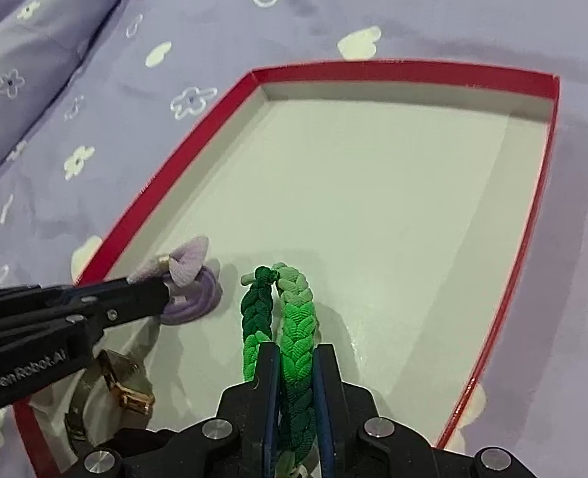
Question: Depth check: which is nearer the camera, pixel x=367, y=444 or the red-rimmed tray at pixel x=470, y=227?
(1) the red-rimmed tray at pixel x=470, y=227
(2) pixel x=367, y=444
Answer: (2) pixel x=367, y=444

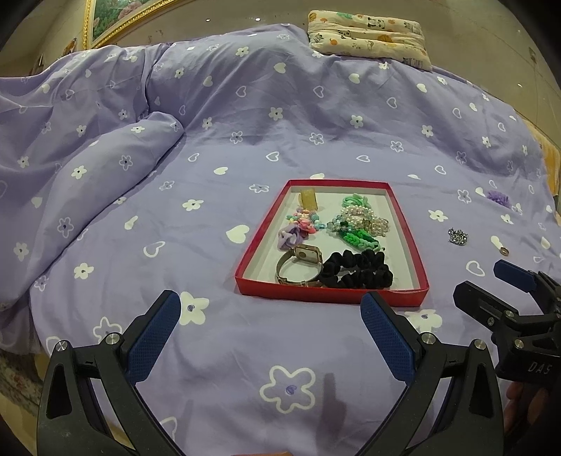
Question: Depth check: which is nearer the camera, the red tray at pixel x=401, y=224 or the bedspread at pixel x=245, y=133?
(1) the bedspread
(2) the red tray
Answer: (2) the red tray

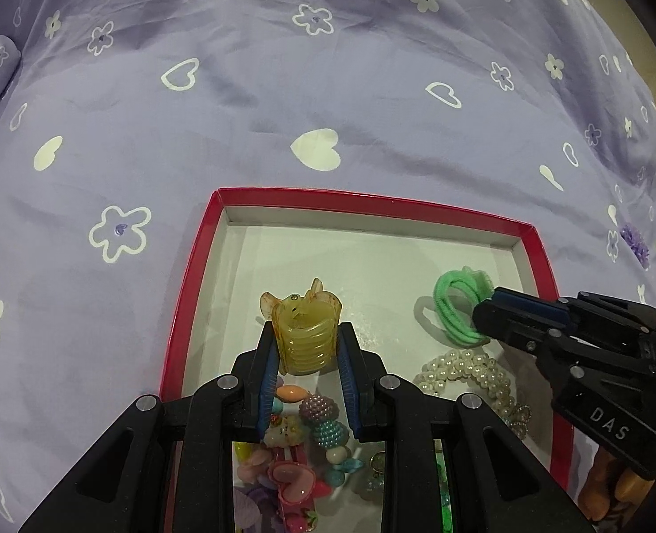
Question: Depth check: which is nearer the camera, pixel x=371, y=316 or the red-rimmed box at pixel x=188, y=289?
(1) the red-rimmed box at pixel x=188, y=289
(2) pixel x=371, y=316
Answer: (1) the red-rimmed box at pixel x=188, y=289

